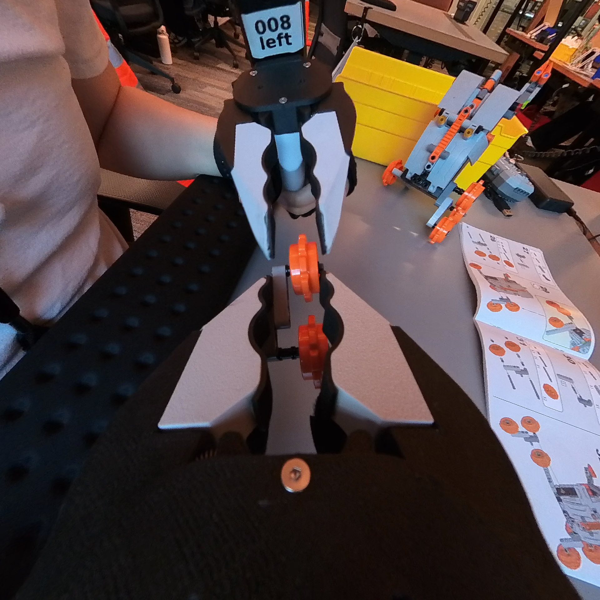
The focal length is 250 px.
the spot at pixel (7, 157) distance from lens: 0.144 m
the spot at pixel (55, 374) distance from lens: 0.153 m
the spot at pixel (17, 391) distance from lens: 0.144 m
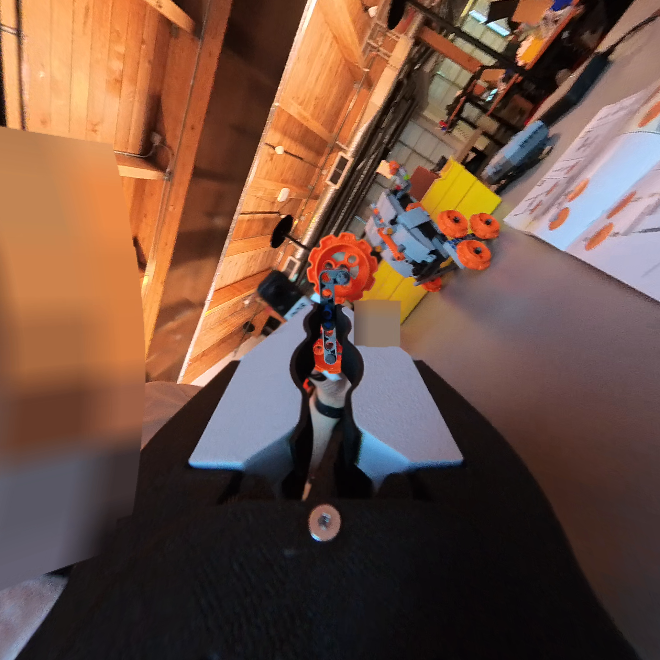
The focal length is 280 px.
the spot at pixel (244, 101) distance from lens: 2.539 m
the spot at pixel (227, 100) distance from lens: 2.564 m
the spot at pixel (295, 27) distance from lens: 2.247 m
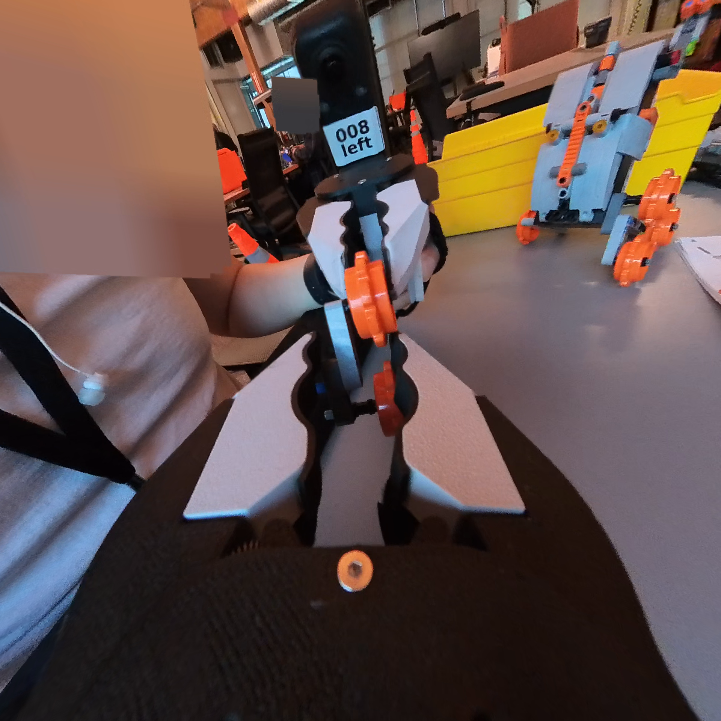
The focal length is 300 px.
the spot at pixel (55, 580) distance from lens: 0.173 m
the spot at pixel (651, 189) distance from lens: 0.226 m
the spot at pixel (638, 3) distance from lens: 4.019 m
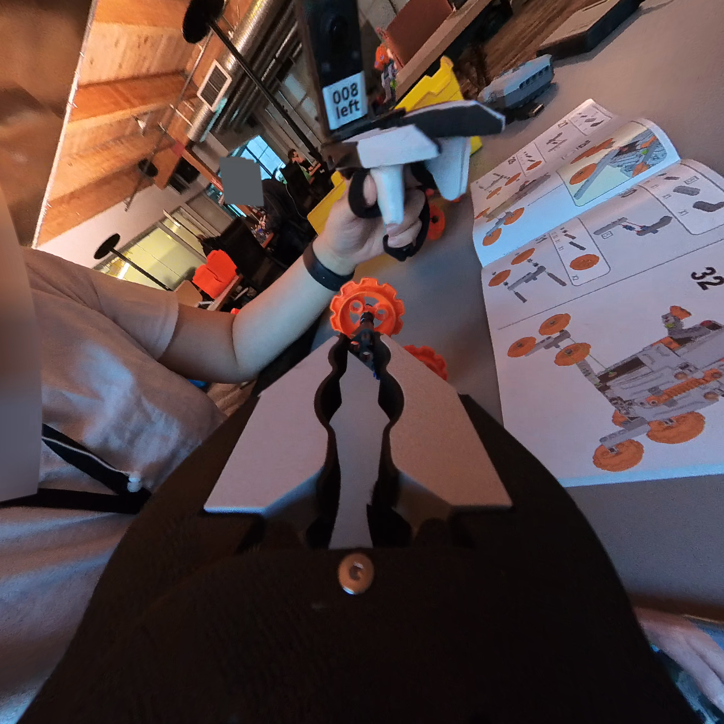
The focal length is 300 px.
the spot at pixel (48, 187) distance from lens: 2.993 m
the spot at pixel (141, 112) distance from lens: 4.719 m
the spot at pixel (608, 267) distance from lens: 0.170 m
